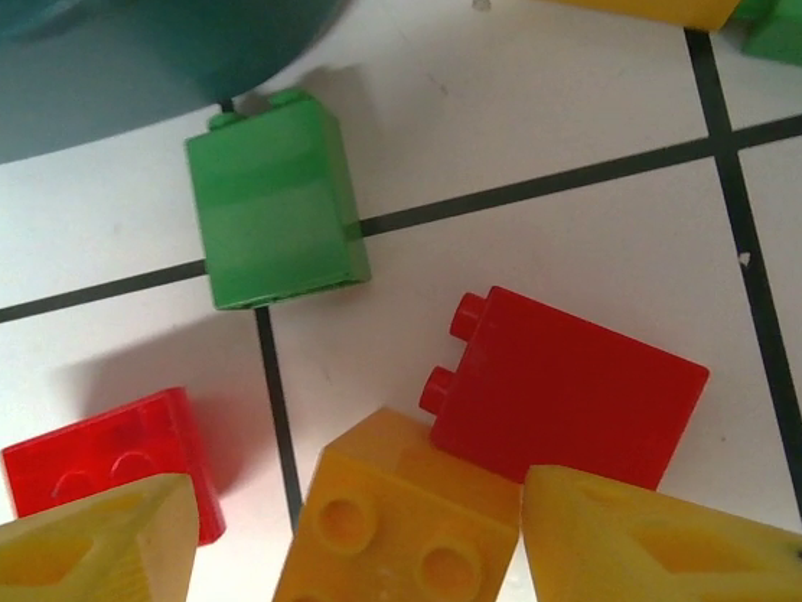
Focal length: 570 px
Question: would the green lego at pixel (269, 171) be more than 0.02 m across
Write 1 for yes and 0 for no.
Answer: 1

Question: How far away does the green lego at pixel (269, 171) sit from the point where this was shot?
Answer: around 0.118 m

